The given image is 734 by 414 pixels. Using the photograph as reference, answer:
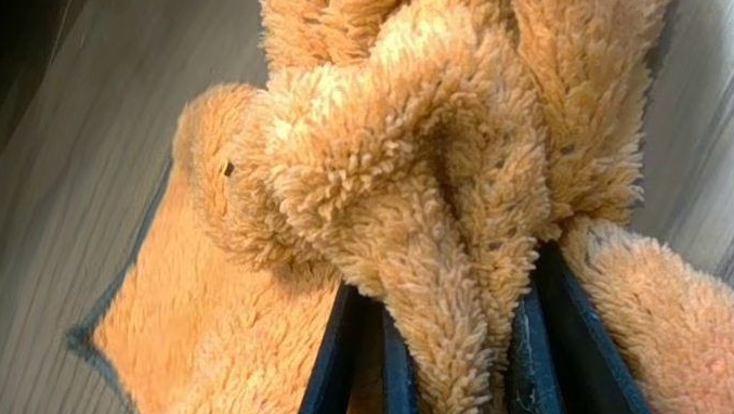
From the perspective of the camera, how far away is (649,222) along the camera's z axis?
120mm

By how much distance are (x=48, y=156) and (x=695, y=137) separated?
0.14 meters

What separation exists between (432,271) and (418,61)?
2.7 centimetres

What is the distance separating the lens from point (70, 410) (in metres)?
0.15

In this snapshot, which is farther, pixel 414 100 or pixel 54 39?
pixel 54 39

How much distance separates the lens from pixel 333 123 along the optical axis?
0.09 metres

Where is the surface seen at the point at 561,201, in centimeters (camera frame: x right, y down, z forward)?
(2.9, -0.1, 10.3)

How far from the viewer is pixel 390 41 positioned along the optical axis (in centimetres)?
9.2

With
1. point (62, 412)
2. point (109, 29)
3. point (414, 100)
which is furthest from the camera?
point (109, 29)

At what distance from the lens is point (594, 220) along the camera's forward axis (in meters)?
0.11

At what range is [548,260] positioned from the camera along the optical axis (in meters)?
0.10

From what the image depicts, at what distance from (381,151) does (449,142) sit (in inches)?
0.40

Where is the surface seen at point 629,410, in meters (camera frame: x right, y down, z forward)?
(0.032, 0.024, 0.080)

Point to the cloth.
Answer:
(417, 208)

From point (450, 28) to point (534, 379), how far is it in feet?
0.15

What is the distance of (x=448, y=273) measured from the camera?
92 millimetres

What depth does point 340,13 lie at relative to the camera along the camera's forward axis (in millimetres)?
107

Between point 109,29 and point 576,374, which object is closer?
point 576,374
